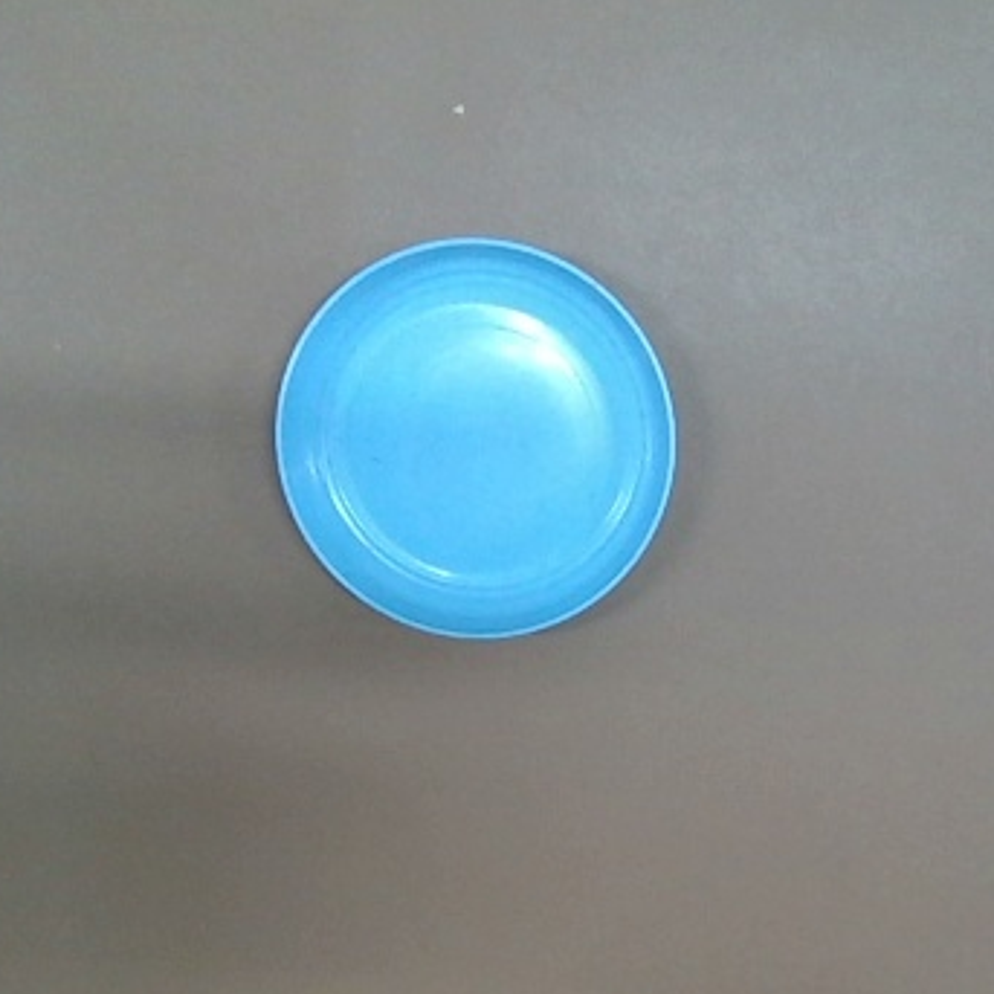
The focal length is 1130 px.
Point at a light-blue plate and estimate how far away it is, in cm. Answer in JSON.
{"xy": [473, 407], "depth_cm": 56.4}
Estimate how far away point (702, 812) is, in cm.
63.5
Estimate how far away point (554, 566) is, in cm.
58.4
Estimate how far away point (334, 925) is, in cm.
65.1
